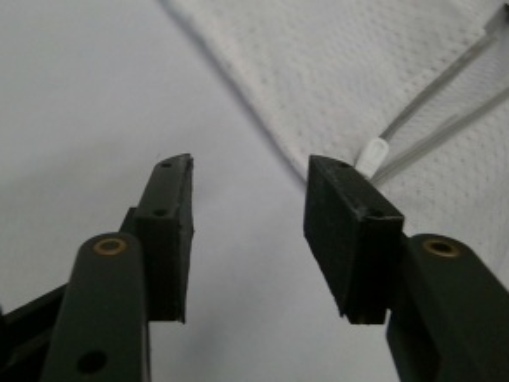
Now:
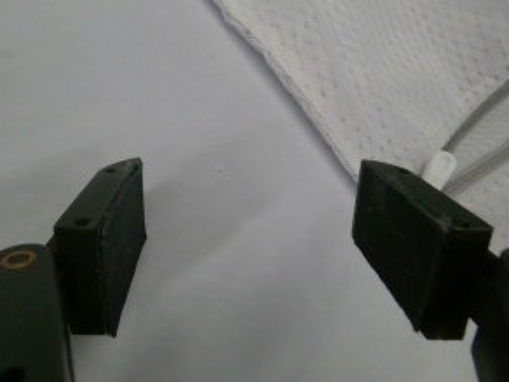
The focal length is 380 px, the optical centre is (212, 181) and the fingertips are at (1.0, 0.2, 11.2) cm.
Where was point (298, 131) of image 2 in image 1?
[238, 117]
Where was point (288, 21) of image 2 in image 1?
[231, 10]
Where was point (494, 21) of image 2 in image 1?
[432, 15]
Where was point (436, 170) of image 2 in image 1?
[370, 155]
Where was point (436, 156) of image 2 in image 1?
[370, 142]
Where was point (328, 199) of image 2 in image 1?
[266, 184]
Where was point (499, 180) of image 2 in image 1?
[428, 165]
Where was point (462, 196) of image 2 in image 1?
[394, 180]
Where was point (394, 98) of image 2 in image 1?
[335, 86]
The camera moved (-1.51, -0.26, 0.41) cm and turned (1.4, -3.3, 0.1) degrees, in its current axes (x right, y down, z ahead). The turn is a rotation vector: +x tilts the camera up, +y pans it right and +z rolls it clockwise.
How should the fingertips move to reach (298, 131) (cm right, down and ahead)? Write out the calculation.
Same point in image 1: (238, 117)
Lens distortion: small
Corrected for the turn = (238, 117) rotated by (-1.4, 3.3, -0.1) degrees = (260, 126)
Shift in x = 260 - 298 = -38 px
Pixels from centre = 260 - 212 = 48 px
Depth = (focal length * move right - pixels from centre * move ahead) / shift = (380 * (-1.51) - 48 * 0.41) / (-38) = (-573.8 - 19.68) / (-38) = -593.48 / (-38) = 15.6 cm
Right of the camera = (x - centre x) * depth / focal length = (298 - 212) * 15.6 / 380 = 3.5 cm
Down from the camera = (y - centre y) * depth / focal length = (131 - 181) * 15.6 / 380 = -2.1 cm
From the fingertips = (right, down, depth) - fingertips = (3.5, -2.1, 15.6) - (1.0, 0.2, 11.2) = (2.5, -2.3, 4.4) cm
Would closing now pinch that exact spot? no
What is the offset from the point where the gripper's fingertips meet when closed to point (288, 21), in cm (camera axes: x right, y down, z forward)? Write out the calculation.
Same point in image 1: (231, 10)
Lens distortion: small
Corrected for the turn = (231, 10) rotated by (-1.4, 3.3, -0.1) degrees = (252, 20)
Shift in x = 252 - 288 = -36 px
Pixels from centre = 252 - 212 = 40 px
Depth = (focal length * move right - pixels from centre * move ahead) / shift = (380 * (-1.51) - 40 * 0.41) / (-36) = (-573.8 - 16.4) / (-36) = -590.2 / (-36) = 16.4 cm
Right of the camera = (x - centre x) * depth / focal length = (288 - 212) * 16.4 / 380 = 3.3 cm
Down from the camera = (y - centre y) * depth / focal length = (21 - 181) * 16.4 / 380 = -6.9 cm
From the fingertips = (right, down, depth) - fingertips = (3.3, -6.9, 16.4) - (1.0, 0.2, 11.2) = (2.3, -7.1, 5.2) cm
Would closing now pinch that exact spot? no
